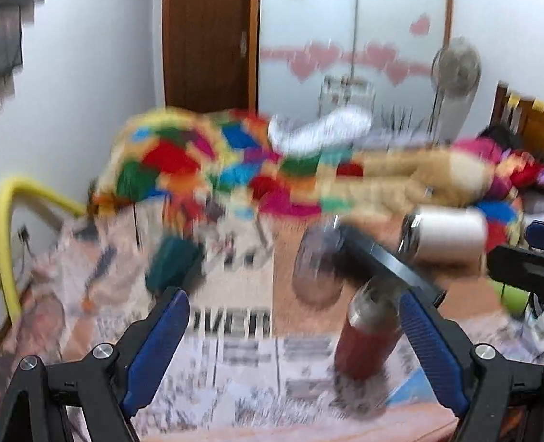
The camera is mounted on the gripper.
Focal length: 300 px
Along the viewing direction, how far away is the surface at (526,208) in inches? Roughly is fine. Write numbers in words.
Thirty-four inches
Estimate how far from the lens the surface at (258,301) is. (in inches) Roughly is fine. Write numbers in words.
Sixteen inches
Work out how far the surface at (411,125) is from the camera's viewpoint. (in inches) Roughly is fine. Write numbers in words.
Eighty-four inches
distance from camera to the surface at (111,198) in inches? Roughly is fine. Write numbers in words.
Thirty-two inches
Straight-line distance, the surface at (258,301) to the surface at (411,125) in inches? Roughly is fine. Write numbers in words.
Eighty-nine inches
